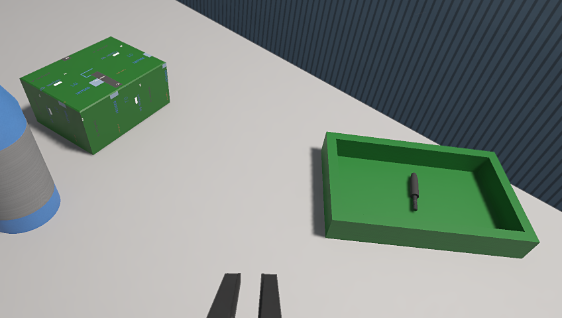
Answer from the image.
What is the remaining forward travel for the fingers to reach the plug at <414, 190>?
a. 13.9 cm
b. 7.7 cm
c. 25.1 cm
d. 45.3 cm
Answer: a
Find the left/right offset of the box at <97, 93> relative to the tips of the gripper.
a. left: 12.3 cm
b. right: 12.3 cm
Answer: a
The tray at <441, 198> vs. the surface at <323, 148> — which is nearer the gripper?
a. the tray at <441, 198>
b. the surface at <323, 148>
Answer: b
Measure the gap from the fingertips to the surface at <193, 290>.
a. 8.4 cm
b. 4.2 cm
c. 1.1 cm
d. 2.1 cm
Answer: a
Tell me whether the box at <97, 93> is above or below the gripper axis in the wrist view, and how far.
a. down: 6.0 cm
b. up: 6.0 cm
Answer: b
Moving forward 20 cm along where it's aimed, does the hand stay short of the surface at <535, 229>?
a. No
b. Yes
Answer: a
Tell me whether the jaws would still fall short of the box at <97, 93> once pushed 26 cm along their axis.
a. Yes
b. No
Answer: b
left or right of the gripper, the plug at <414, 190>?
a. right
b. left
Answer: a
